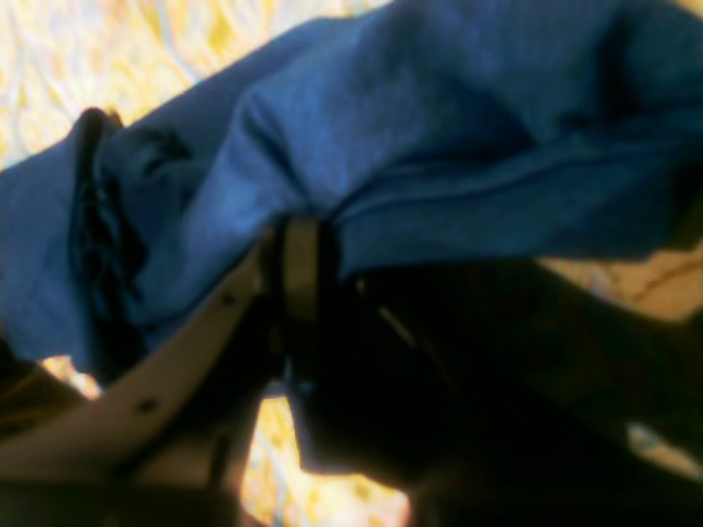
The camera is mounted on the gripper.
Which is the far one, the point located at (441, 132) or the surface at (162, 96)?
the surface at (162, 96)
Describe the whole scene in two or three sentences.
A crumpled piece of dark blue fabric is spread across the view, with folds and a seam-like edge visible. Dark, blurry gripper fingers reach in from the bottom and meet at the cloth. Behind it is a pale, yellowish patterned surface, partly in shadow.
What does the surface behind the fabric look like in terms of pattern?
Mottled, with faint multicoloured markings
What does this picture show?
It shows a close-up of a robot or hand-held gripper at a folded blue cloth over a light patterned surface.
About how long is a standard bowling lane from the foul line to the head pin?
It is about 60 feet, or roughly 18 metres, long.
